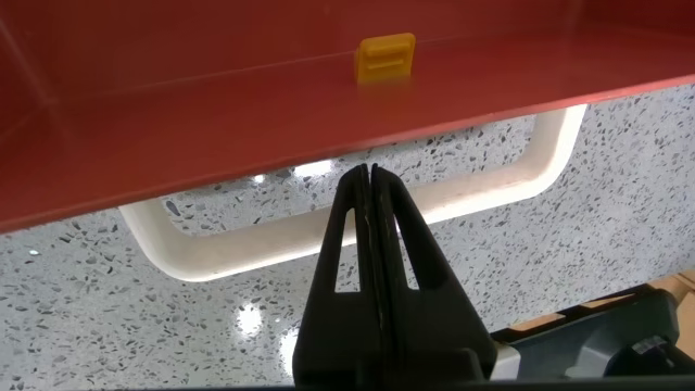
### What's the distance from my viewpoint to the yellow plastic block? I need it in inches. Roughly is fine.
4

